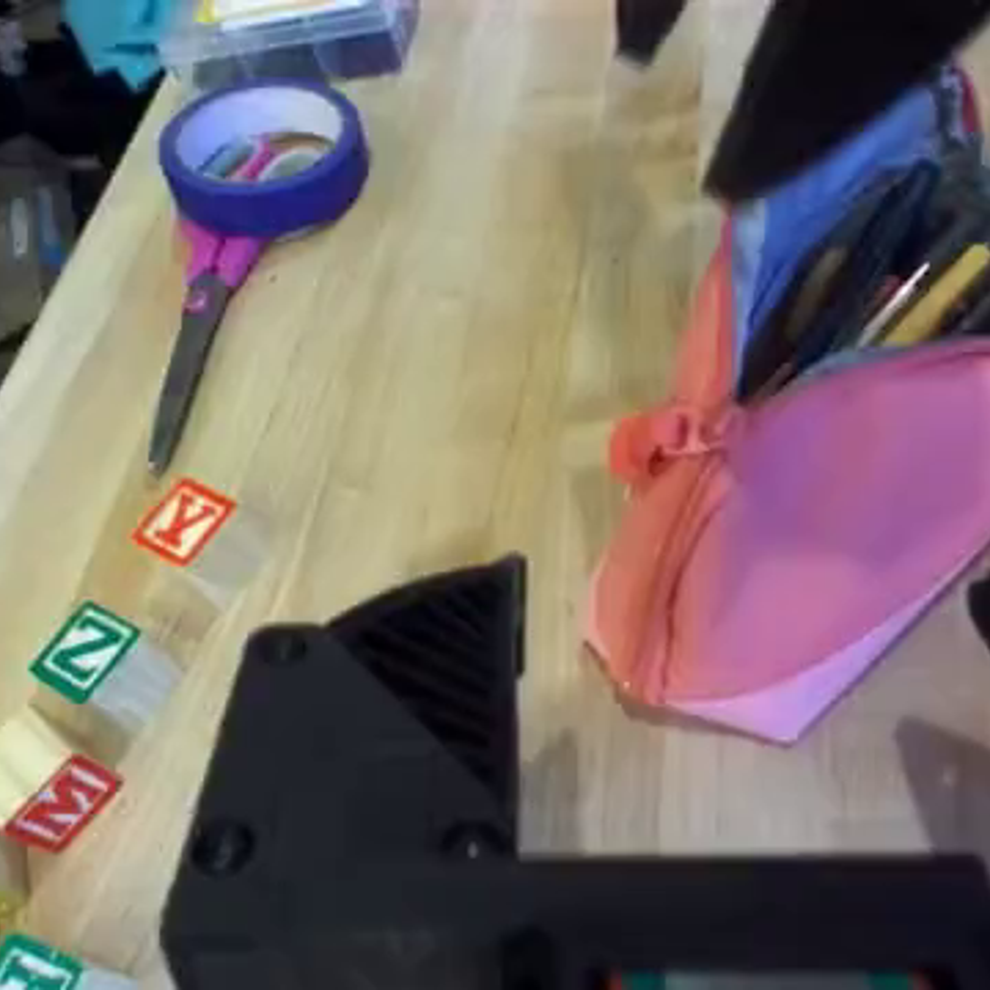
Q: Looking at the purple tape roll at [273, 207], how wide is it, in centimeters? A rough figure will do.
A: 9 cm
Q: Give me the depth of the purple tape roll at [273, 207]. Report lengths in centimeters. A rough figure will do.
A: Depth: 46 cm.
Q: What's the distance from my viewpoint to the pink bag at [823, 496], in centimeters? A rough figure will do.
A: 26 cm, roughly.
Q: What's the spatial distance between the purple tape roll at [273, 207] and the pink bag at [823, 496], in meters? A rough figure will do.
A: Close to 0.31 m.
